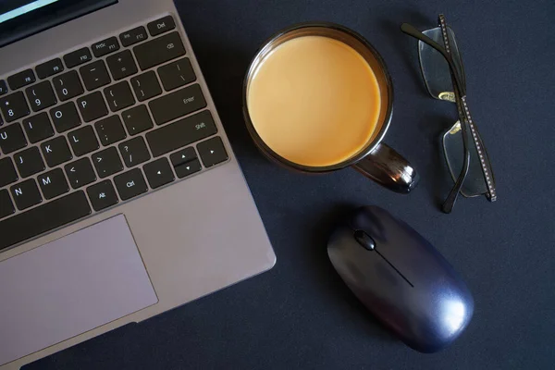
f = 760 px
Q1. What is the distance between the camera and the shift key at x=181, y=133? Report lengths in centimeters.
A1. About 46.6 cm.

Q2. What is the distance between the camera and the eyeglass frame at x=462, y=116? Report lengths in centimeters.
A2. About 51.4 cm.

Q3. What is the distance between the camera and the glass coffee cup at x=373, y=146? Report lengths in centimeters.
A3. About 44.4 cm.

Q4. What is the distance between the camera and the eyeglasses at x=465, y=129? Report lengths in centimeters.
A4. About 51.5 cm.

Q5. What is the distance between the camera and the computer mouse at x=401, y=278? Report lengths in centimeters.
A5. About 48.3 cm.

